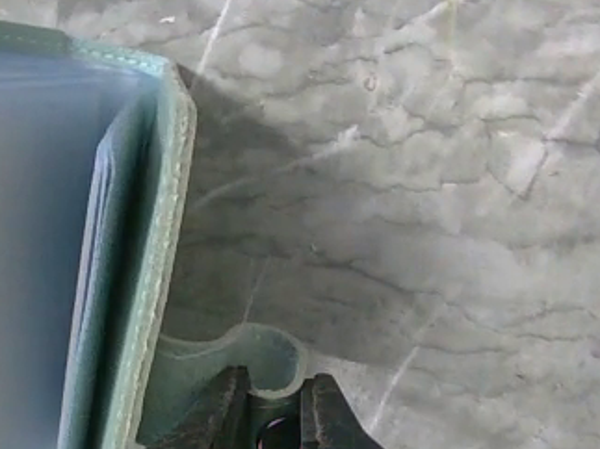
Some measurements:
The card holder at (32,372), left or right of the fingertips, and how much? (Unit: m) Leave out the unit. Positive means right. Answer: -0.056
The card holder at (32,372) is how far from the camera? (Unit: m) Leave out the unit. Answer: 0.156
